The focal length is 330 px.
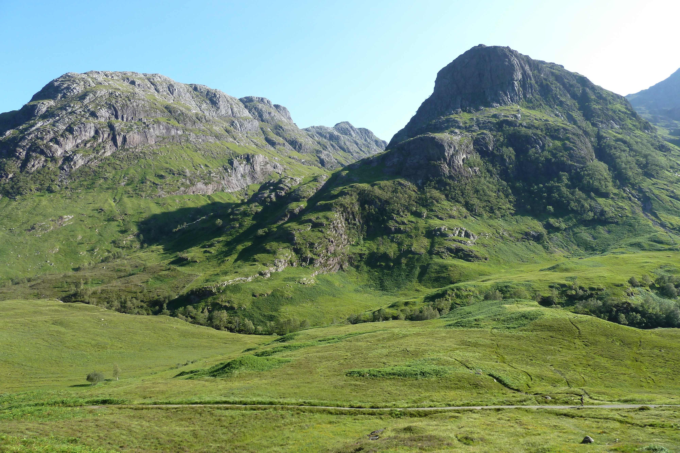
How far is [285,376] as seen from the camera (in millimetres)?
64875

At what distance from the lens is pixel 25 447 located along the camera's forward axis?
103 feet

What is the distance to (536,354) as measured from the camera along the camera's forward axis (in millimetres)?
69438

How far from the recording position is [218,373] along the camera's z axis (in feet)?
236

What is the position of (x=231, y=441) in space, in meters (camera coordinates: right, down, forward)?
(-12.89, 25.57, 39.31)

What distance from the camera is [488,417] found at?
42625 millimetres

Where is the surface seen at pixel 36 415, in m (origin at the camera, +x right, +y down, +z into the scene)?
(-40.30, 25.18, 43.97)

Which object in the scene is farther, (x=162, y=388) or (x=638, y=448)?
(x=162, y=388)

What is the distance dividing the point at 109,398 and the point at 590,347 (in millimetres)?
93451

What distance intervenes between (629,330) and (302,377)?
7742 cm

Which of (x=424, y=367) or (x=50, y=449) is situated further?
(x=424, y=367)

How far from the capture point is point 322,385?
5778 cm

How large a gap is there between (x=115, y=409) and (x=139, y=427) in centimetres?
1120

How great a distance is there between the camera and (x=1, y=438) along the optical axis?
3275cm

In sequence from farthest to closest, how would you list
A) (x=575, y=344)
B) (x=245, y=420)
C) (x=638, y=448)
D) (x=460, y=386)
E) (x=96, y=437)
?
(x=575, y=344) → (x=460, y=386) → (x=245, y=420) → (x=96, y=437) → (x=638, y=448)

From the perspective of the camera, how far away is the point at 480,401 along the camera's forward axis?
49.2 meters

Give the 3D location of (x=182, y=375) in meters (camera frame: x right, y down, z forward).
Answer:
(-37.83, 35.93, 79.50)

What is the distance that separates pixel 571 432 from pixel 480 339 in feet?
141

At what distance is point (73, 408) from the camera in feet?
161

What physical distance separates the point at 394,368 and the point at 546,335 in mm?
41797

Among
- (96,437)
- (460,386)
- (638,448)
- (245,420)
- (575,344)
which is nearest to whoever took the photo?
(638,448)

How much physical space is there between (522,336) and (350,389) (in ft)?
158

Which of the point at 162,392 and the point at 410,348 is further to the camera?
the point at 410,348
